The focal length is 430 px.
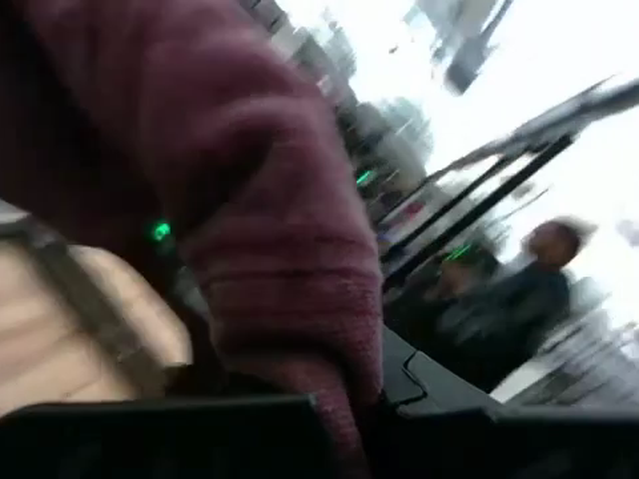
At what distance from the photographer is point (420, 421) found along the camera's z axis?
0.053 meters

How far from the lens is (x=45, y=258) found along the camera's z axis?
593mm

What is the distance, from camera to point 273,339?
2.78 inches

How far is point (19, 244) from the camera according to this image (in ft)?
1.910

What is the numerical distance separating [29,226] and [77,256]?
8.0 centimetres

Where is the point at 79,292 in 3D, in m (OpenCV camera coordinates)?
(-0.351, 0.077, 0.607)

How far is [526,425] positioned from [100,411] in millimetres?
35

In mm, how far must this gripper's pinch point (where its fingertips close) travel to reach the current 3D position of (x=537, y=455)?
73

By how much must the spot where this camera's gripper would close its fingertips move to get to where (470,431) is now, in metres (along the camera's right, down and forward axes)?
(0.010, -0.002, -0.068)

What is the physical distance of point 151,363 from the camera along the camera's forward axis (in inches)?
24.81

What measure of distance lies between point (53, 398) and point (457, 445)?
554 mm

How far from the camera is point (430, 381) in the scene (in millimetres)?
66

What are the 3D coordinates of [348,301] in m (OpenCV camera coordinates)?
(0.005, 0.011, 0.075)

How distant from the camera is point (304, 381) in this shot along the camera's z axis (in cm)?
6.4

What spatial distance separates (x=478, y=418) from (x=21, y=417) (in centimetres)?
4.0

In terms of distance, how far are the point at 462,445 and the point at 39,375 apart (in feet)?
1.850

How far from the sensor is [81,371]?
0.526 m

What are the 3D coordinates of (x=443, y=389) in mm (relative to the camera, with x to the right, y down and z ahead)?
(18, 22, 64)

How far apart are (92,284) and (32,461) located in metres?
0.692

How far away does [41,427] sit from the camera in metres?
0.033
